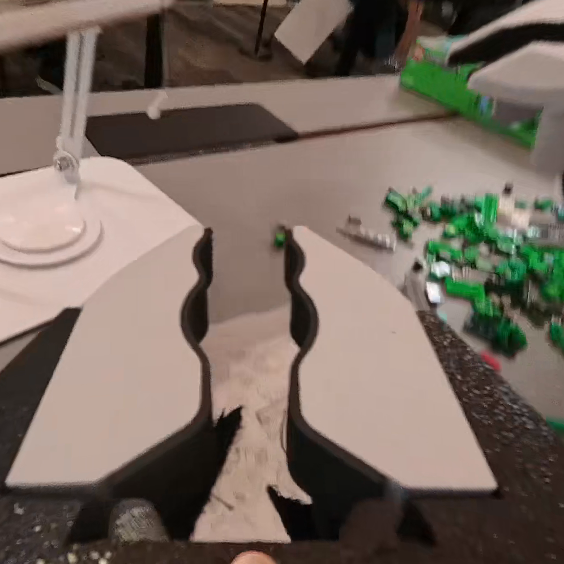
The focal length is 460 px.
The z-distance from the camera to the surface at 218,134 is 0.526 m.
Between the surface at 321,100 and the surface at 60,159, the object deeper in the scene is the surface at 321,100.
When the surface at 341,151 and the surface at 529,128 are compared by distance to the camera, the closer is the surface at 341,151.
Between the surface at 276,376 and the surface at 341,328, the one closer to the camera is the surface at 341,328.
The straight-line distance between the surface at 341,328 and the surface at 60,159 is 0.359 m.
